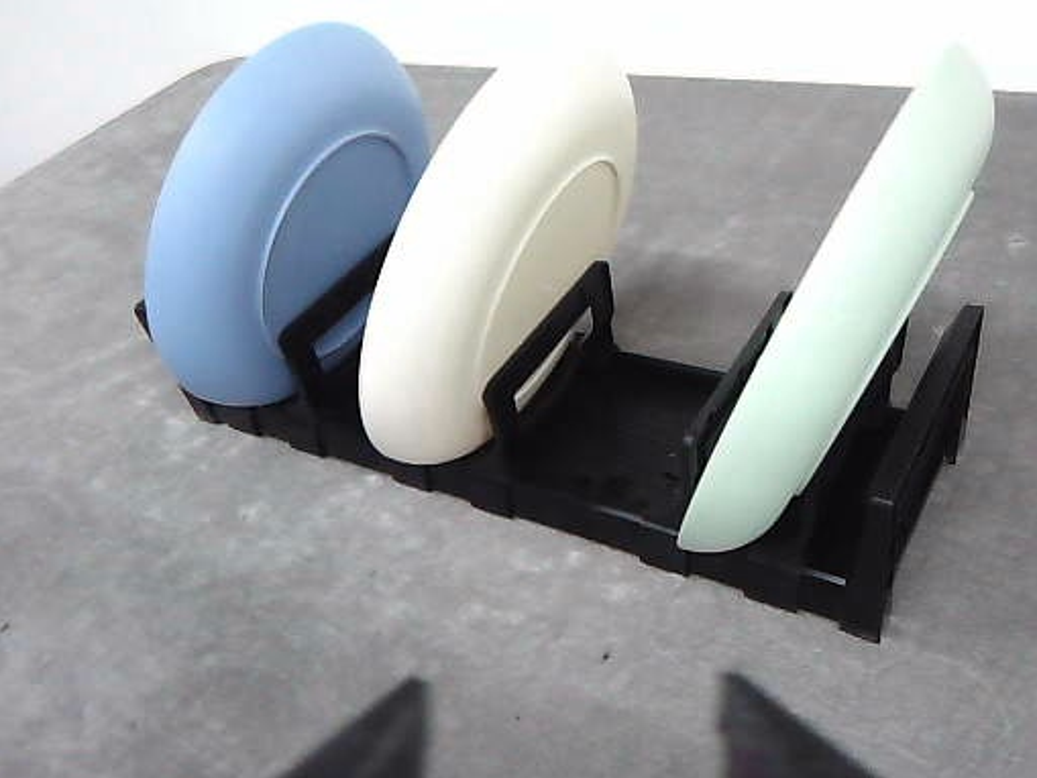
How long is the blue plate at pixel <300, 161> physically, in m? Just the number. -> 0.182
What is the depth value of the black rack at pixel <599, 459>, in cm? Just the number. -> 45.2
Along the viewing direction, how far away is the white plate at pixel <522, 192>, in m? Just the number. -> 0.336
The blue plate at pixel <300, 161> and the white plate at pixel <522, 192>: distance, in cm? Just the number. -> 12.3
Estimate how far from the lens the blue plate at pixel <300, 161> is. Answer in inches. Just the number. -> 15.8
